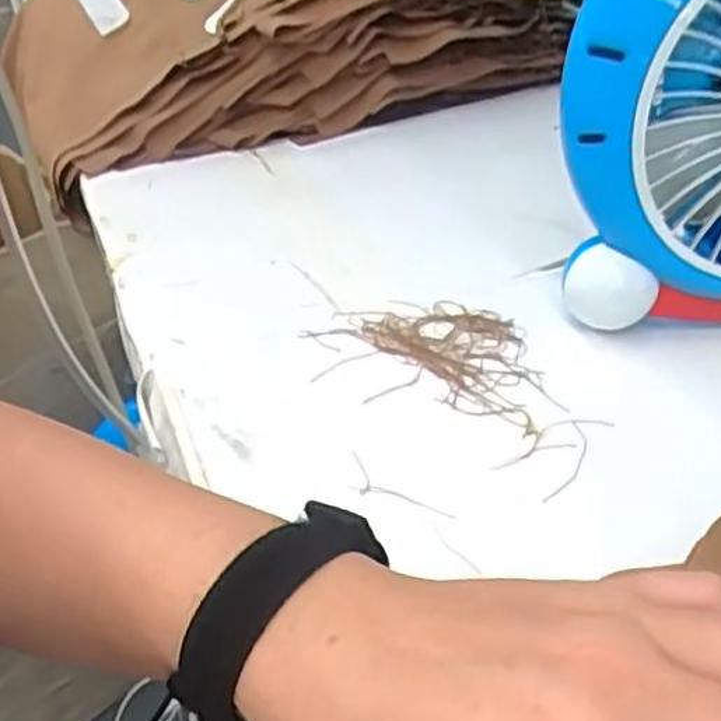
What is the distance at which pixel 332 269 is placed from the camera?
0.80 metres

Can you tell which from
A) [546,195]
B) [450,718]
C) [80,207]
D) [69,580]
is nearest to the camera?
[450,718]

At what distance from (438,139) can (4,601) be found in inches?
29.16

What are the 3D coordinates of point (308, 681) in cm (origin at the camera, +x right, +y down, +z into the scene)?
(-1.3, 7.9, 20.9)

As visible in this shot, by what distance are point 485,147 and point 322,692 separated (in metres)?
0.76

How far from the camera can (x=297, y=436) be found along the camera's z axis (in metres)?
0.51

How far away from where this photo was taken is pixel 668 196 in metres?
0.52

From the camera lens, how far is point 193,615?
0.23m

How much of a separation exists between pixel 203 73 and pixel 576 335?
1.637ft

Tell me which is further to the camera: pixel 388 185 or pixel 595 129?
pixel 388 185

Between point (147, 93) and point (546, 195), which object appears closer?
point (546, 195)

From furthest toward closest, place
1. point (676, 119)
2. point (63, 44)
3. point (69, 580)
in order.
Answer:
point (63, 44) → point (676, 119) → point (69, 580)

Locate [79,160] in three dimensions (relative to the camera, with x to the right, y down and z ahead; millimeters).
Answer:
(-263, -183, 860)

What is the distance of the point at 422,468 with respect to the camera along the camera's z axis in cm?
48.8

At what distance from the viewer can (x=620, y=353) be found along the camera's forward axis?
56.8 cm

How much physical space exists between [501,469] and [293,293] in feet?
0.88

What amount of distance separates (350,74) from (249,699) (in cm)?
80.5

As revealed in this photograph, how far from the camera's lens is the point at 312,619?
0.22 metres

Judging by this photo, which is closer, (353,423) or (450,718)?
(450,718)

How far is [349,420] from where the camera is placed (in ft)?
1.69

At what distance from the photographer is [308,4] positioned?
878mm

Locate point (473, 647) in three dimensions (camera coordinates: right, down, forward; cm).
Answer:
(2.7, 6.9, 20.5)

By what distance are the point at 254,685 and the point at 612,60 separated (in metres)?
0.38
